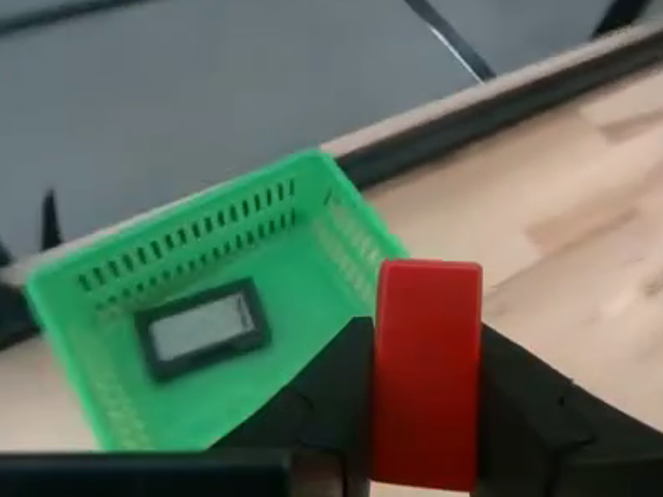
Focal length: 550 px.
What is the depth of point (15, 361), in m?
0.267
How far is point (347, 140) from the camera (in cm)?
36.3
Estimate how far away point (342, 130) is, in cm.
147.2
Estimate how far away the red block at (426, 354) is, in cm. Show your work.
True size ≈ 3.4 cm
Edges: (421, 486), (431, 260)
Size in pixels = √((431 - 421)² + (486 - 260)²) = 226 px
Depth = focal length · true size / size in pixels = 550 · 3.4 / 226 = 8.3 cm
